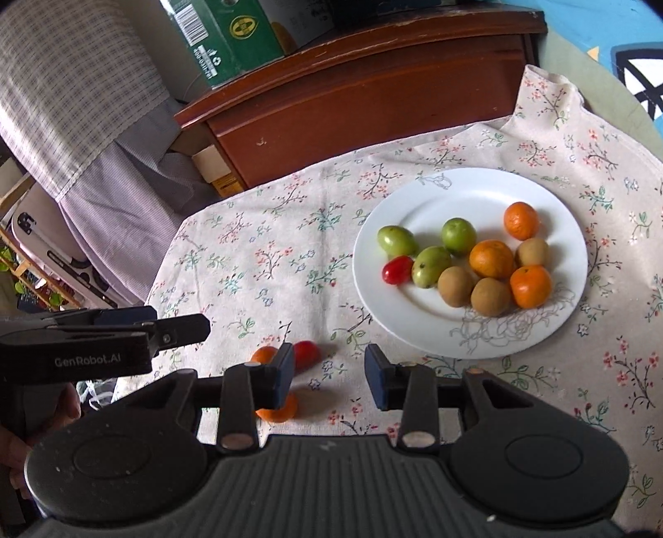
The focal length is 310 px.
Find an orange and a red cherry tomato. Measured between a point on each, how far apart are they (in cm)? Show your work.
Orange: at (530, 282), depth ≈ 17.6 cm
Red cherry tomato: at (397, 271), depth ≈ 23.7 cm
Difference in the image plane ≈ 8.3 cm
Depth difference = 23.7 - 17.6 = 6.1 cm
Total distance = sqrt(difference in the image plane^2 + depth difference^2) = sqrt(8.3^2 + 6.1^2) = 10.3 cm
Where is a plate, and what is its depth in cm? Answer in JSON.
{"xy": [477, 195], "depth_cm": 27.3}
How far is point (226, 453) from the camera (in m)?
0.05
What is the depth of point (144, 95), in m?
0.49
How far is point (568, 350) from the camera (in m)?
0.16
